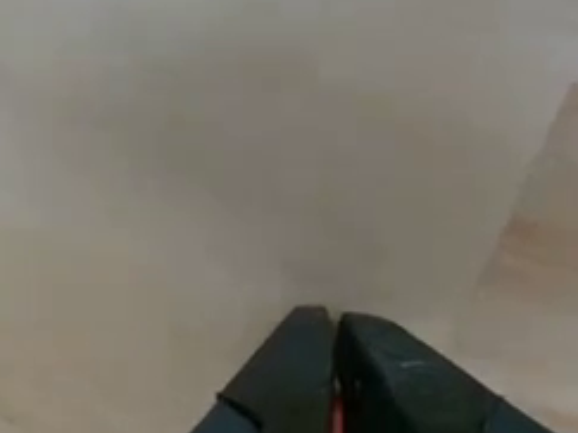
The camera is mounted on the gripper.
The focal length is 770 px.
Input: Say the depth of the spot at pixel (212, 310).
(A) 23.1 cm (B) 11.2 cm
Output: B
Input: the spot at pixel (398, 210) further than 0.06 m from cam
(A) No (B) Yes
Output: B
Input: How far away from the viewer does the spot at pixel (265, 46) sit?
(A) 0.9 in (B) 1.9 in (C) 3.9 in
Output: C
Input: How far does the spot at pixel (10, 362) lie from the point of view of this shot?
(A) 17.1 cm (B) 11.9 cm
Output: B
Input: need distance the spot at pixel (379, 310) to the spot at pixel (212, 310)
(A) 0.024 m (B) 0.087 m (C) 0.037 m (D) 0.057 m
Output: A
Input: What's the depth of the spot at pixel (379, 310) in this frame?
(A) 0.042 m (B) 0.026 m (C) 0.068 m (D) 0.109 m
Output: D
